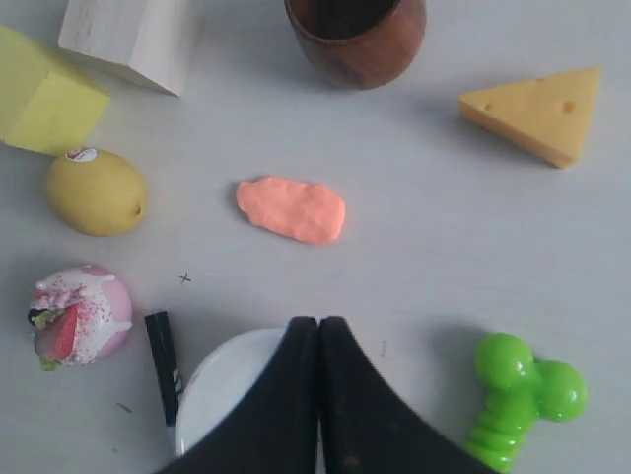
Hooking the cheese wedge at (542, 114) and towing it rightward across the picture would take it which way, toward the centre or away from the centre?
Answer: Away from the centre.
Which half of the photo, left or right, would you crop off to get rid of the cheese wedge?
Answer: Right.
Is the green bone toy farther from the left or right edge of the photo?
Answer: Left.
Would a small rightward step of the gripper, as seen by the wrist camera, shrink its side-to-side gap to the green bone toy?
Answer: Yes.
